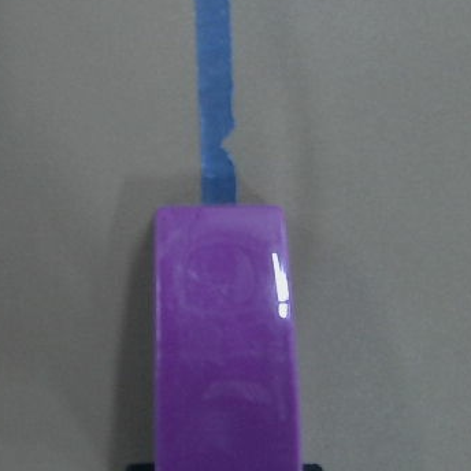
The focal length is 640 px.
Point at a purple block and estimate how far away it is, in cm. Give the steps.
Location: (226, 377)
Endpoints: (157, 344), (294, 344)
Size in pixels = 294 - 157 = 137 px
Real size ~ 3.0 cm
Depth = focal length * real size / size in pixels = 640 * 3.0 / 137 = 14.0 cm
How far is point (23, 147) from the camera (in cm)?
17.2
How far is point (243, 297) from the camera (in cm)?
14.4
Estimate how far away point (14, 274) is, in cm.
17.1
